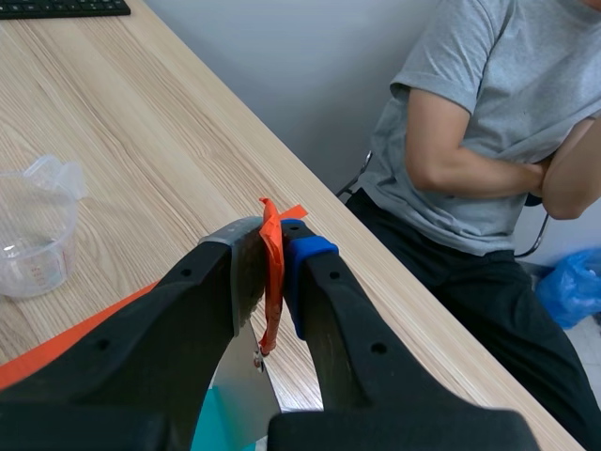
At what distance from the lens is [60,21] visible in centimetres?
58.2

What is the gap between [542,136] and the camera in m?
0.697

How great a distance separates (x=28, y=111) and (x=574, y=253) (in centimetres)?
184.0

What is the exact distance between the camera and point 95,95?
51.7cm

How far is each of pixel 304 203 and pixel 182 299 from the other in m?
0.454

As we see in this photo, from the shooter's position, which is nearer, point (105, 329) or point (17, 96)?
point (105, 329)

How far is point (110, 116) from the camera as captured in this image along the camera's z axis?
50.3 cm

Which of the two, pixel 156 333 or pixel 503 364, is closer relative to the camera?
pixel 156 333

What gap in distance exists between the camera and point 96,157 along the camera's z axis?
1.505 feet

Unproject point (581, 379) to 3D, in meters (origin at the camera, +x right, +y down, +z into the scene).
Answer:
(0.465, 0.262, 0.612)

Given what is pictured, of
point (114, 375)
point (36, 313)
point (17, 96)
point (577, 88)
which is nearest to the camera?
point (114, 375)

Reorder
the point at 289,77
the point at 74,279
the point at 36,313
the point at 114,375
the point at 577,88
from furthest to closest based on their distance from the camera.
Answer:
the point at 289,77 → the point at 577,88 → the point at 74,279 → the point at 36,313 → the point at 114,375

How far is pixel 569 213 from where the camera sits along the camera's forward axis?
2.407 feet

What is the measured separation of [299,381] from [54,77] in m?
0.524

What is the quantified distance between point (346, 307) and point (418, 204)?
0.724 metres

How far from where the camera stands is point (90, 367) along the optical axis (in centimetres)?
5.8

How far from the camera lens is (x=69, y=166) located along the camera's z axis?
0.343m

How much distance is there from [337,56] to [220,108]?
0.400m

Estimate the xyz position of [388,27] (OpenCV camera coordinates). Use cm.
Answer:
(18.2, -43.5, 80.8)

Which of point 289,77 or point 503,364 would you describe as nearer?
point 503,364

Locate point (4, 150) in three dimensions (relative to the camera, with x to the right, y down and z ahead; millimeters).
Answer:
(-351, -85, 421)

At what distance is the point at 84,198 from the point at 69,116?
0.139 m

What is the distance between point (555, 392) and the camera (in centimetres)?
60.4
